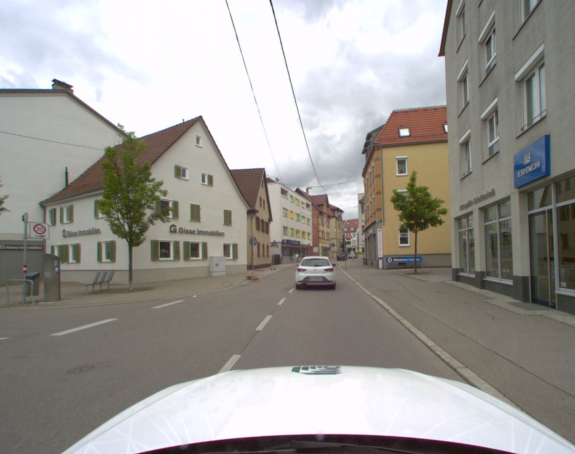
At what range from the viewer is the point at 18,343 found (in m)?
5.80

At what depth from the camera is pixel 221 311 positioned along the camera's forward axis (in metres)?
8.19

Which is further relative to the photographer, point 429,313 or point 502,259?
point 502,259

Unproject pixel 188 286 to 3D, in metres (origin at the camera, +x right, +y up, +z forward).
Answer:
(-4.92, -2.99, 15.43)

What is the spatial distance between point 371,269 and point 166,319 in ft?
71.6

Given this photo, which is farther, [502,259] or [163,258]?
[163,258]

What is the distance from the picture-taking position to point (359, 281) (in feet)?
51.8

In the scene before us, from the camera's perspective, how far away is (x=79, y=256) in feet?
64.4

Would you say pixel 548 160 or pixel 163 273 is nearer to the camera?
pixel 548 160

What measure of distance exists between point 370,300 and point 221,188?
53.6ft

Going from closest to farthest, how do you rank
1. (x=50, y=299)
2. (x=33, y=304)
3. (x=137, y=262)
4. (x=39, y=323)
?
(x=39, y=323)
(x=33, y=304)
(x=50, y=299)
(x=137, y=262)

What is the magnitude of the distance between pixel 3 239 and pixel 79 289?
9382 millimetres

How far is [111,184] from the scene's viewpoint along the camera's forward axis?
1509 cm

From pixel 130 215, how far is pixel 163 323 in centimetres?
941

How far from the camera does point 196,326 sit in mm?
6452

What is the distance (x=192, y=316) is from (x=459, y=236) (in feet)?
38.6

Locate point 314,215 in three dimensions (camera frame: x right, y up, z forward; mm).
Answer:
(6965, 2545, 72926)

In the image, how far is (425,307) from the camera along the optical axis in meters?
7.52

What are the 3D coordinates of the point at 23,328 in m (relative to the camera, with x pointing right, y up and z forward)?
(-5.94, -2.30, 7.19)

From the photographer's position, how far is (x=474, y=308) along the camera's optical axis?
692cm

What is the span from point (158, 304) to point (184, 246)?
410 inches

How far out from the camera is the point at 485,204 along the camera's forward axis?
990 cm

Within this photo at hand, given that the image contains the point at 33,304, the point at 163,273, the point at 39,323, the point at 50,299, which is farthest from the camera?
the point at 163,273
